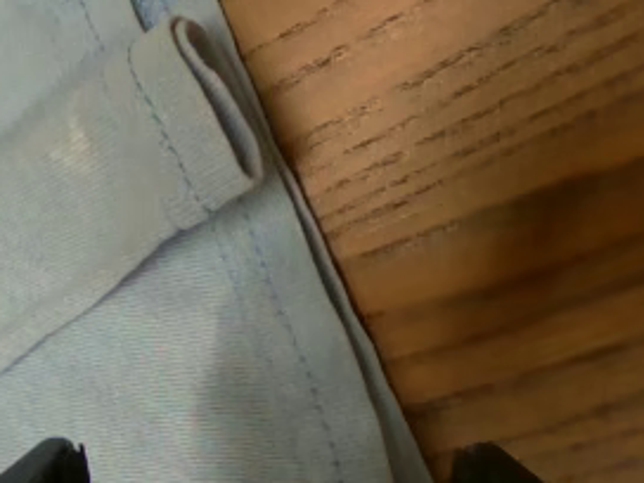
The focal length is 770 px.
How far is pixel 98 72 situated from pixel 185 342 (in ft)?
0.17

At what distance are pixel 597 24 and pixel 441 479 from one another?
8.1cm

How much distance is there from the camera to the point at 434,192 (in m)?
0.13

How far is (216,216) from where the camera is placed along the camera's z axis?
138 millimetres

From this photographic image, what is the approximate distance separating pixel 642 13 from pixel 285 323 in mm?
77

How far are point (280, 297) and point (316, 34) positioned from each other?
4.6cm

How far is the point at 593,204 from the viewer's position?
126 mm

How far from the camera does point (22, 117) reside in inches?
5.64

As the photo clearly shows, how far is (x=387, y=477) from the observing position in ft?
0.45

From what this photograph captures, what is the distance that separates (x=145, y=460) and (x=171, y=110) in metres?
0.07

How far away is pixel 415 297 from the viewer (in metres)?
0.14

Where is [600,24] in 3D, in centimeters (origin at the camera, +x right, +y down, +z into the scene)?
(4.3, -3.4, 12.2)

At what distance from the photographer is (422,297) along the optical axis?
134 mm

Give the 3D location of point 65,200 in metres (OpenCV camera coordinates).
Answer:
(-0.049, -0.008, 0.144)

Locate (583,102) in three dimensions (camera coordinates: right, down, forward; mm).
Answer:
(41, -22, 124)

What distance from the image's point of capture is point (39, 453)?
86mm

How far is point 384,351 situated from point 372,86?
46 mm

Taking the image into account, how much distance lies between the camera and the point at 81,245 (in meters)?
0.14
